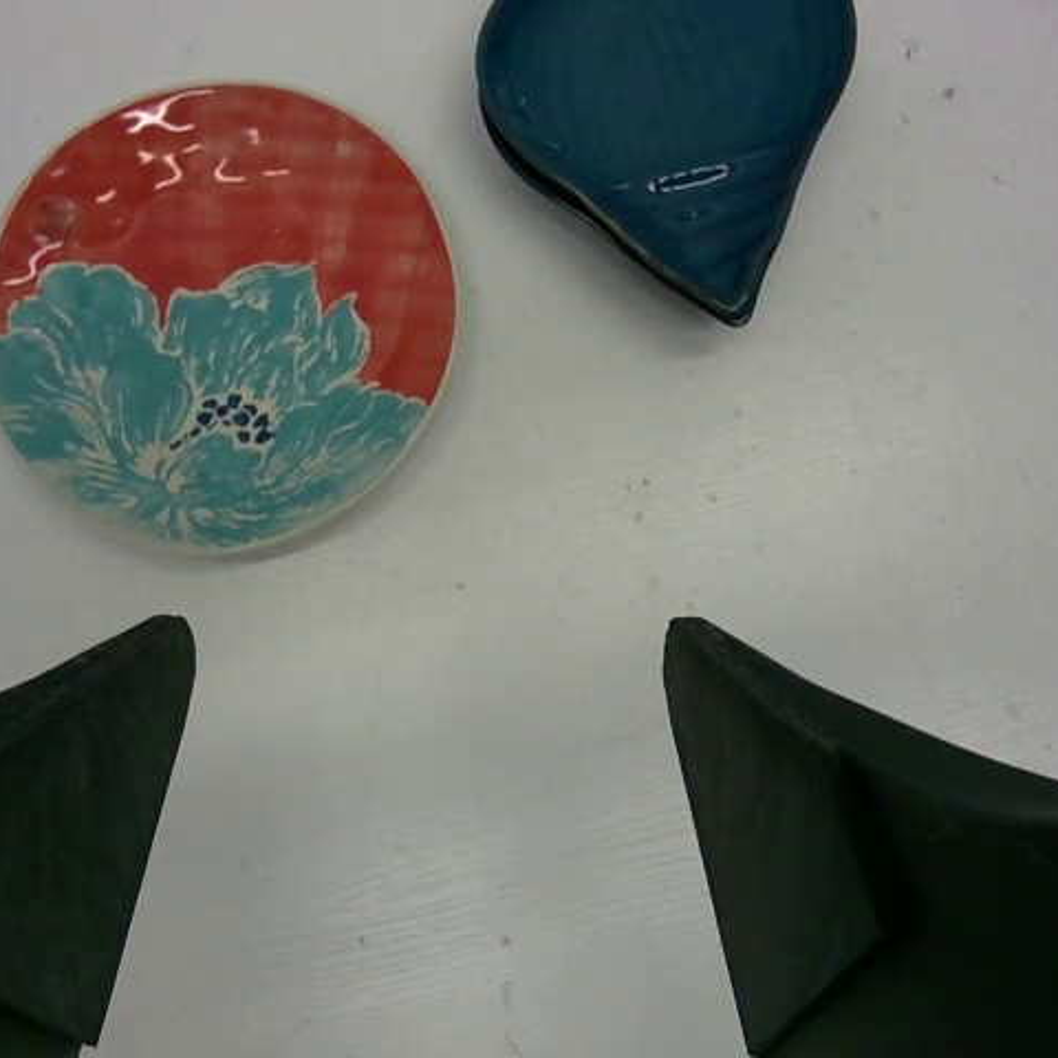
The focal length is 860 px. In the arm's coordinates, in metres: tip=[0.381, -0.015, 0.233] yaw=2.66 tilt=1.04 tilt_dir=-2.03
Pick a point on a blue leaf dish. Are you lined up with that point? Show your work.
Blue leaf dish: pixel (673, 133)
Going straight down, the gripper lands at: (471, 657)
Offset right in the image ≈ 0.090 m
Offset up in the image ≈ 0.219 m
Image right, in the arm's axes = (cos(yaw), sin(yaw)) = (cos(2.66), sin(2.66)) = (-0.886, 0.463)
Image up, in the arm's axes = (-sin(yaw), cos(yaw)) = (-0.463, -0.886)
Move = offset right · image right + offset up · image up = 0.090 · (-0.886, 0.463) + 0.219 · (-0.463, -0.886) = (-0.181, -0.152) m
New position = tip + move = (0.381, -0.015) + (-0.181, -0.152) = (0.200, -0.167) m
Distance to move = √((-0.181)² + (-0.152)²) = 0.236 m
Lined up (within 0.02 m)? 0.236 ≥ 0.02, so no
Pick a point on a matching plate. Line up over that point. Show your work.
Matching plate: pixel (217, 316)
Going straight down, the gripper lands at: (471, 657)
Offset right in the image ≈ -0.113 m
Offset up in the image ≈ 0.154 m
Image right, in the arm's axes = (cos(yaw), sin(yaw)) = (cos(2.66), sin(2.66)) = (-0.886, 0.463)
Image up, in the arm's axes = (-sin(yaw), cos(yaw)) = (-0.463, -0.886)
Move = offset right · image right + offset up · image up = -0.113 · (-0.886, 0.463) + 0.154 · (-0.463, -0.886) = (0.029, -0.189) m
New position = tip + move = (0.381, -0.015) + (0.029, -0.189) = (0.410, -0.204) m
Distance to move = √(0.029² + (-0.189)²) = 0.191 m
Lined up before the move (within 0.02 m)? 0.191 ≥ 0.02, so no
